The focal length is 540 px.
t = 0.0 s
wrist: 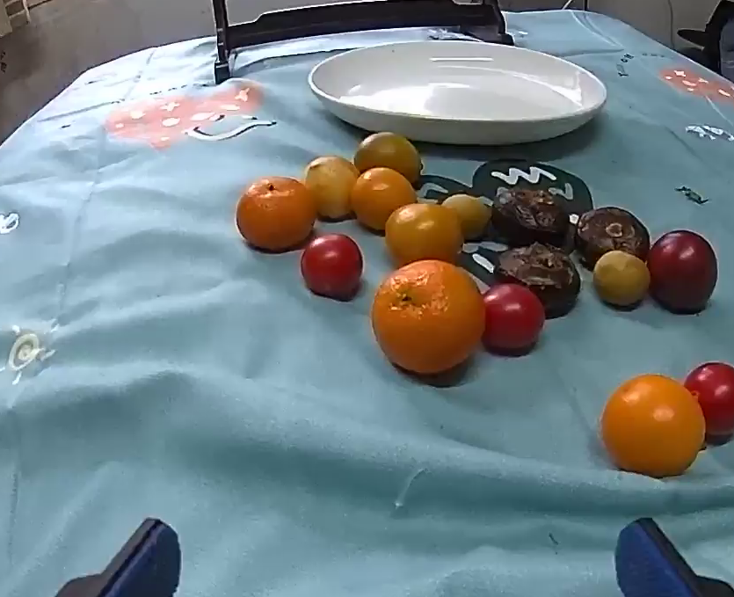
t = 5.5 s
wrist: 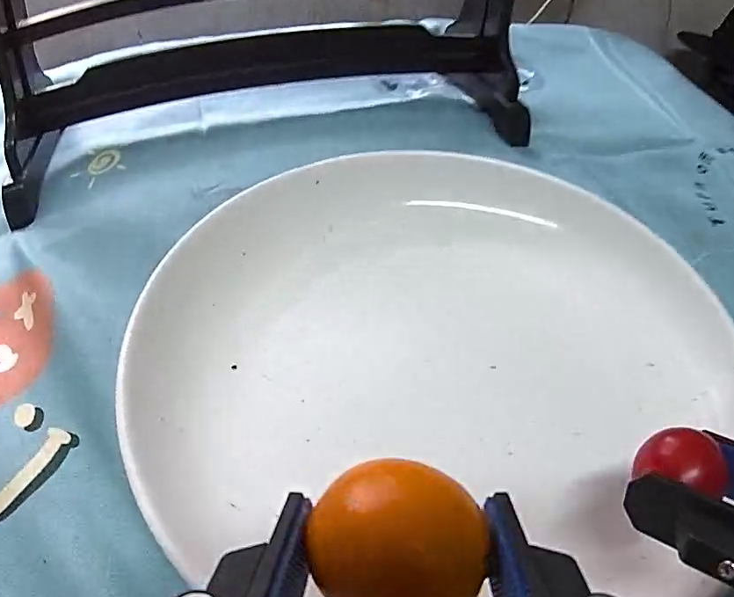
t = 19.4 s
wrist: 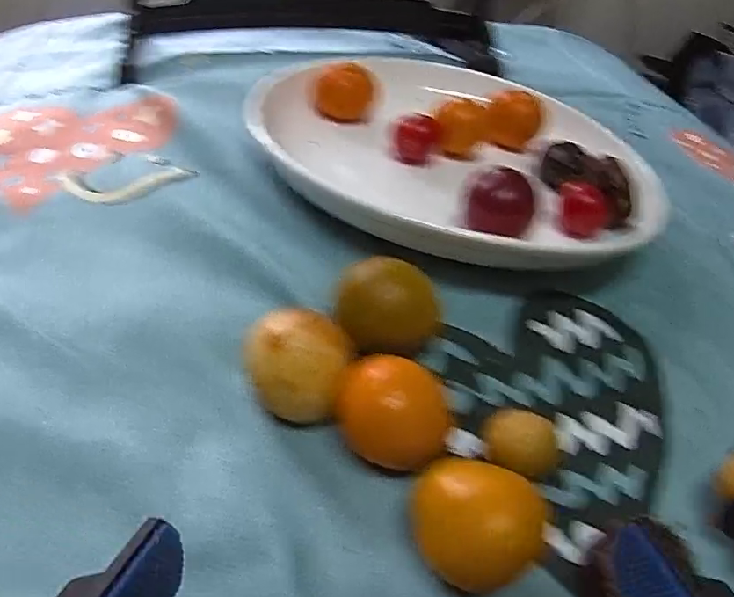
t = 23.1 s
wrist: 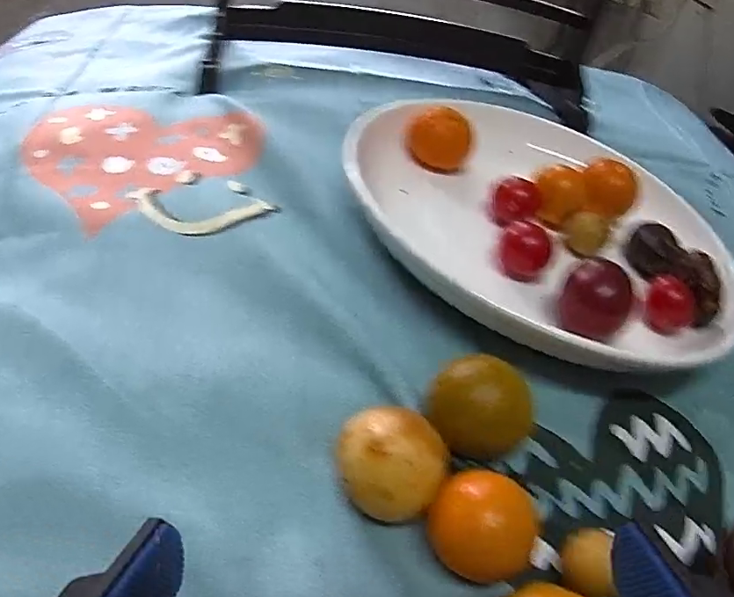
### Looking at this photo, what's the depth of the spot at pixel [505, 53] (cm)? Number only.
49

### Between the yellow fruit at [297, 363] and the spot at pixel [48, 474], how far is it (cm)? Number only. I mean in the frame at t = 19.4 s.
9

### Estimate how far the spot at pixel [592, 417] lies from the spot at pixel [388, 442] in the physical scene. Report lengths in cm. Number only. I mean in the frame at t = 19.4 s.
10

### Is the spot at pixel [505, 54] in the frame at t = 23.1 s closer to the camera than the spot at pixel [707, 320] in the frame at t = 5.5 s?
no

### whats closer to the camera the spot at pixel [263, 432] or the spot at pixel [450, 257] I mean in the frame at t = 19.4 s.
spot at pixel [263, 432]

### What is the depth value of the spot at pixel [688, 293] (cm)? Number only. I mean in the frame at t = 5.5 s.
23

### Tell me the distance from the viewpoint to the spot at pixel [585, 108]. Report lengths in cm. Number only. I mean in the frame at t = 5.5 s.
41

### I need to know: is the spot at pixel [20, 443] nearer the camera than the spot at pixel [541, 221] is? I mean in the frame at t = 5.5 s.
yes

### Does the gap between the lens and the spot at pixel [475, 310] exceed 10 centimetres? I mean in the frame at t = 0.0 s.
yes

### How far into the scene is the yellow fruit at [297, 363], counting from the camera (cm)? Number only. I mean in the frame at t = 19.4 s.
17

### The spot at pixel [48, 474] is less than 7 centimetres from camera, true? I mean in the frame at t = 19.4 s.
no

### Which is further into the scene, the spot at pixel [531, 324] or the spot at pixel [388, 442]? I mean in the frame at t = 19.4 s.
spot at pixel [531, 324]

